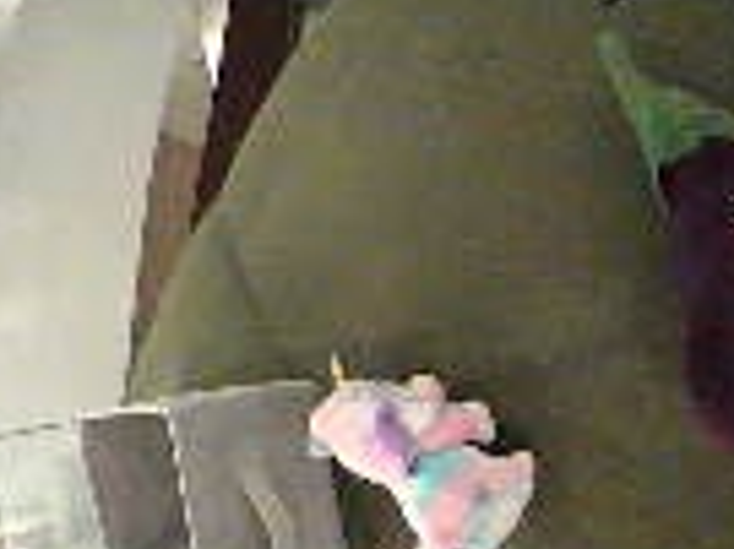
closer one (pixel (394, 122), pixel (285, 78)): pixel (394, 122)
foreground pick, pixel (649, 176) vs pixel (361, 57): pixel (649, 176)
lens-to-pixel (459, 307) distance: 30.1 cm
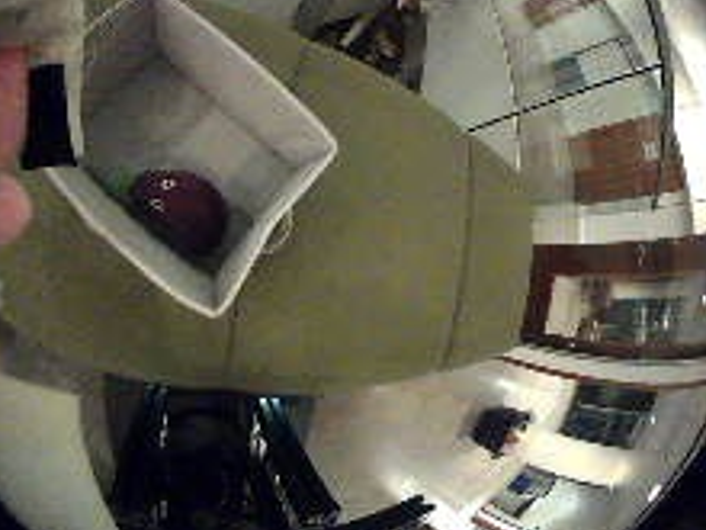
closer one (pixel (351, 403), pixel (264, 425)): pixel (264, 425)
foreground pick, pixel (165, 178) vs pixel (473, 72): pixel (165, 178)
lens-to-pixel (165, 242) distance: 27.3 cm
